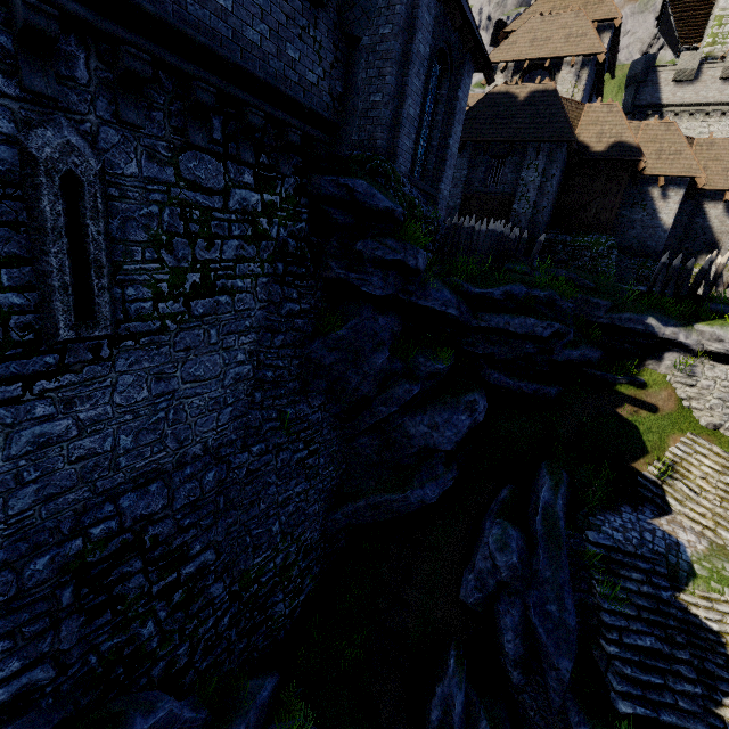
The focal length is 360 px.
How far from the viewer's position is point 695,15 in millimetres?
34094

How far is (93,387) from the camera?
568 cm

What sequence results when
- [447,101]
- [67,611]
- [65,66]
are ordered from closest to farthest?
1. [65,66]
2. [67,611]
3. [447,101]

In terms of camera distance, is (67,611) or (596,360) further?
(596,360)

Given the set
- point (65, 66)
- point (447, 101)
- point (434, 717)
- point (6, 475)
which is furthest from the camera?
point (447, 101)

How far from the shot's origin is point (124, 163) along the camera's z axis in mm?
5168

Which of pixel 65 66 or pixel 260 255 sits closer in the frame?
pixel 65 66

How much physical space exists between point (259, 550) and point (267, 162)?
9.28 meters

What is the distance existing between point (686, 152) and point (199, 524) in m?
28.8

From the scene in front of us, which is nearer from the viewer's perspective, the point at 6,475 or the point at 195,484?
the point at 6,475

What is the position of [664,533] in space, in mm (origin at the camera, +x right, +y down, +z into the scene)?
(9547, 5380, 11594)

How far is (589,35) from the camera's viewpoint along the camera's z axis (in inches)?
830

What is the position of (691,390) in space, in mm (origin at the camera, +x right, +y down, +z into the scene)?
(13371, 1046, 14883)

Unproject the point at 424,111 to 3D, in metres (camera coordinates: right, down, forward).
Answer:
(1.85, -7.85, 11.30)

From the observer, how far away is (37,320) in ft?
15.9

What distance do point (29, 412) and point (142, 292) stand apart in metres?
2.29

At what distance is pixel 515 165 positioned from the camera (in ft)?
62.0

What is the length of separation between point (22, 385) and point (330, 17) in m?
8.27

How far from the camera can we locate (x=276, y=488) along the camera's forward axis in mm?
9789

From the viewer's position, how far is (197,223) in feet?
20.8

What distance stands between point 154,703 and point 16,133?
914cm

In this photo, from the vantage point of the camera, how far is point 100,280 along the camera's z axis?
521cm

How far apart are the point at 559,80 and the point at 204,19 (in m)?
24.9
